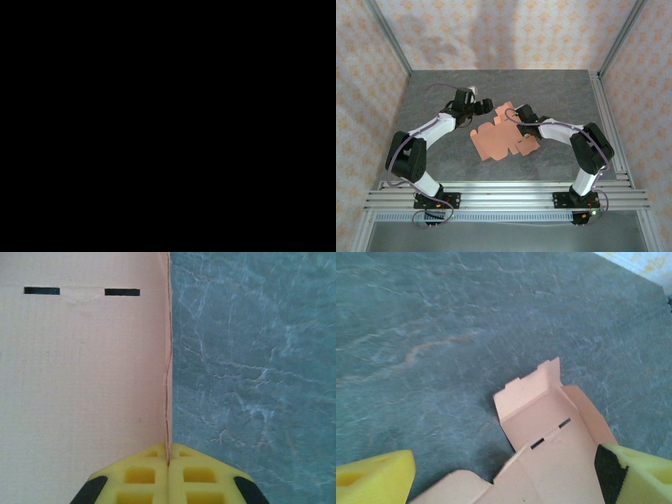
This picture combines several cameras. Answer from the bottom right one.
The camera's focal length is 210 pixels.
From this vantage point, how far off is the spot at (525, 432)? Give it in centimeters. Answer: 24.6 cm
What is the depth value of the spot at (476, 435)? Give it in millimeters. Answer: 220 mm
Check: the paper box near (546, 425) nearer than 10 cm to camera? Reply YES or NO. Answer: NO
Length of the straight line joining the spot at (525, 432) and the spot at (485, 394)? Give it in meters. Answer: 0.067 m
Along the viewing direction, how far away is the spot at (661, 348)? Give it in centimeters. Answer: 47.8 cm
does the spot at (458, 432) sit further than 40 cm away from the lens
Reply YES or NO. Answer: NO
